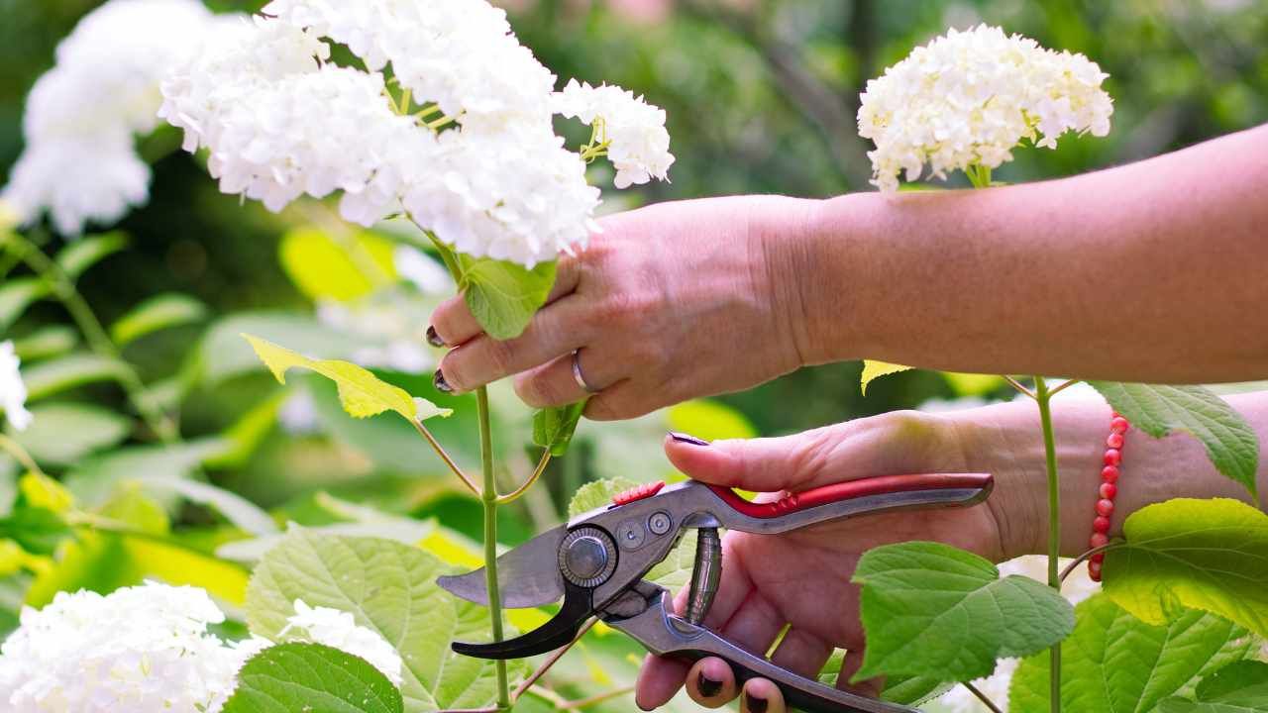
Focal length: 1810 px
need width of the pruning shears at (648,535)
Tell me briefly. Answer: About 6.3 centimeters across.
What's the range from the camera to the coral bead bracelet? Answer in a sentence. Answer: It's roughly 69.1 centimeters from the lens.
Roughly how long would you say the pruning shears at (648,535) is? Answer in a sentence. Answer: It measures roughly 19.6 centimeters.
Give me the longest visible dimension of the coral bead bracelet. Answer in a sentence. Answer: I'd guess 6.4 centimeters.
